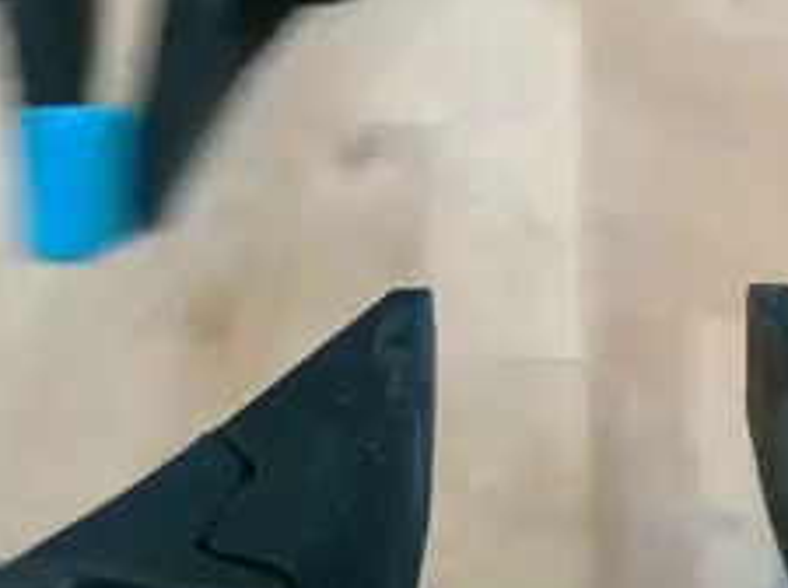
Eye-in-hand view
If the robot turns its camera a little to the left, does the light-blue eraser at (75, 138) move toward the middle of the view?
Yes

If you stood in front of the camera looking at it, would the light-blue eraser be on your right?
Yes

